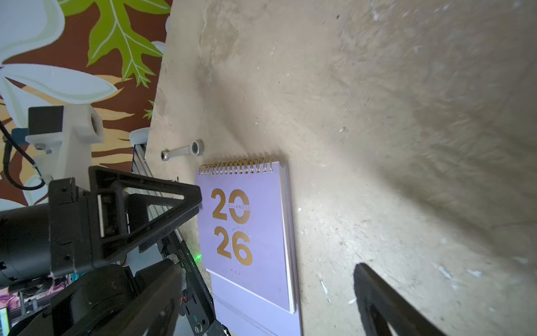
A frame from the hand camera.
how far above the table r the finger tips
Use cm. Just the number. 8.4
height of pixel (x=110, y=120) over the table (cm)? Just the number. 5.4
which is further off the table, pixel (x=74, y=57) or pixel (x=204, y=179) pixel (x=74, y=57)
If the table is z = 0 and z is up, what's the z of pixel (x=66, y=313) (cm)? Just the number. 14.7
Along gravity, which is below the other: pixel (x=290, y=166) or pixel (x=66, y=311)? pixel (x=290, y=166)
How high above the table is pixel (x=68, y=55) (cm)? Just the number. 11.3
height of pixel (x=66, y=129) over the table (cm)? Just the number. 13.6
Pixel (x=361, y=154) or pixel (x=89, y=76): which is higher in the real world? pixel (x=89, y=76)
